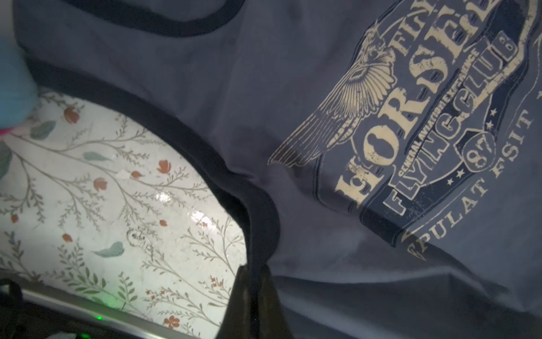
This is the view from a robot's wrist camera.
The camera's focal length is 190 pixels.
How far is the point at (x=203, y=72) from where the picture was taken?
5.9 inches
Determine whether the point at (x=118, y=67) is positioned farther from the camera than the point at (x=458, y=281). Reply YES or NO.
NO
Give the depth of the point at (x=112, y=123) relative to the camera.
6.2 inches
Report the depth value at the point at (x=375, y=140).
6.8 inches
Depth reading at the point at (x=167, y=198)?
6.7 inches
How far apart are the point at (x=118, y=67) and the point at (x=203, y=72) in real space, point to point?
2.4 inches
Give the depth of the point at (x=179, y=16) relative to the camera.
5.6 inches
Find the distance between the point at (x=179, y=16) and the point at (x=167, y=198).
5.4 inches
